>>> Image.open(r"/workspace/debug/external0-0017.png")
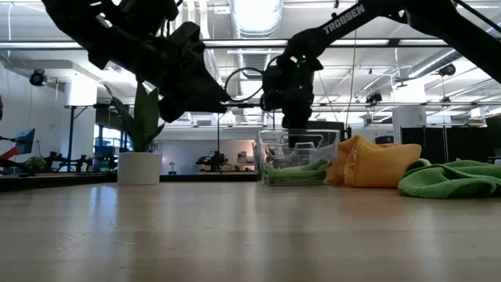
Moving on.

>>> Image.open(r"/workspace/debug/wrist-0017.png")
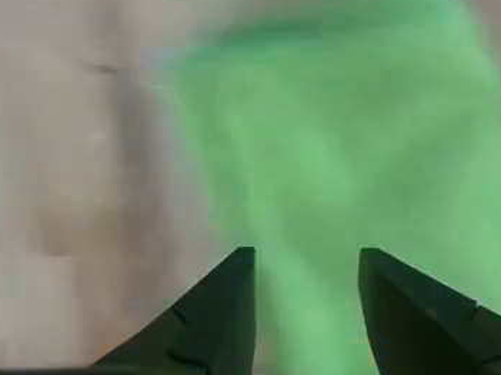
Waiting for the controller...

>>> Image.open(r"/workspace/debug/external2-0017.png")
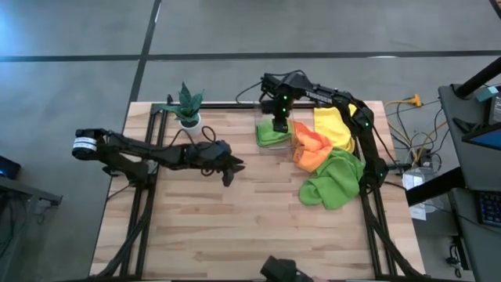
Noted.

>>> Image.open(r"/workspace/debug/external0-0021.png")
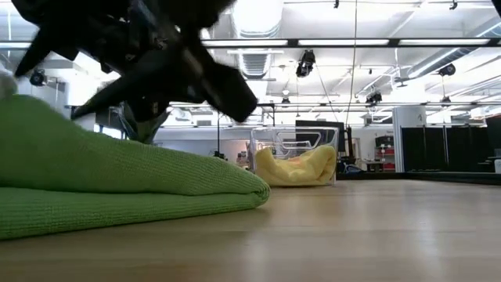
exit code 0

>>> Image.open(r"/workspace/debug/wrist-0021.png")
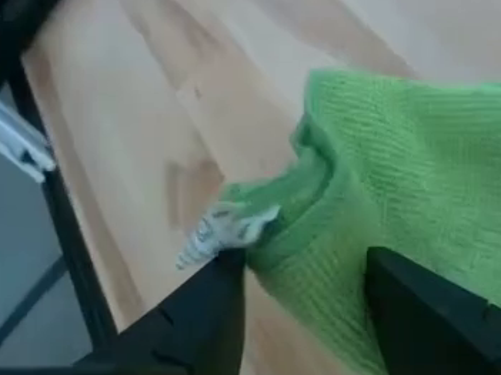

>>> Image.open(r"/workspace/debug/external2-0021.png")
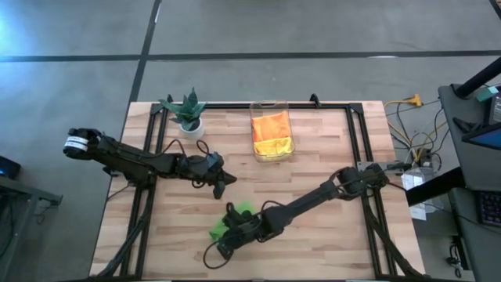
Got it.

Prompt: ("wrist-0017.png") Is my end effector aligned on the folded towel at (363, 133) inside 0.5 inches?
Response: No.

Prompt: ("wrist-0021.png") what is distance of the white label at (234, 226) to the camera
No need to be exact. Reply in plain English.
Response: Maybe 4 inches.

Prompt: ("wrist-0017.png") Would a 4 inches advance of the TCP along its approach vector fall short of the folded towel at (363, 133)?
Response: No.

